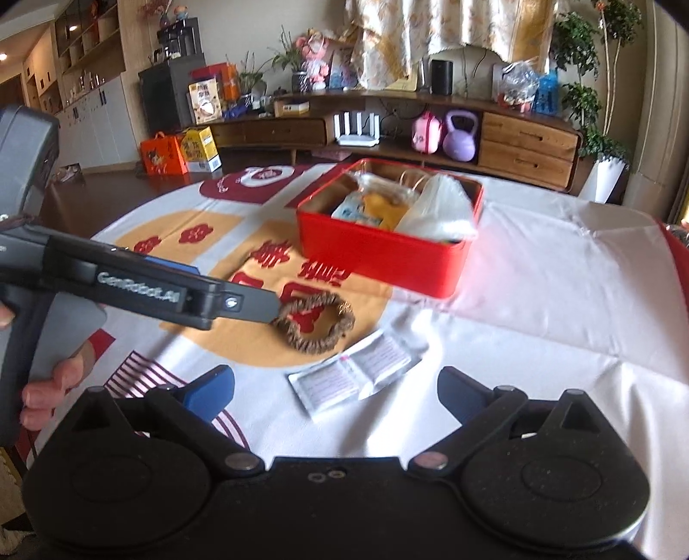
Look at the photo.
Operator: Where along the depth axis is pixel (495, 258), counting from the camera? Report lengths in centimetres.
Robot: 35.6
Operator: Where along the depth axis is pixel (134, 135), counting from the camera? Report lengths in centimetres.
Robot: 221.3
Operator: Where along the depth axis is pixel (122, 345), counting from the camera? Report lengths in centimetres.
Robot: 28.4
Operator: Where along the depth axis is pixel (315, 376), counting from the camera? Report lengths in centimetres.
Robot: 25.1
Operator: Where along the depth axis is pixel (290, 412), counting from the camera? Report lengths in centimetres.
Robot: 22.9
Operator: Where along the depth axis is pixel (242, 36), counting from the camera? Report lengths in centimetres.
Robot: 166.2
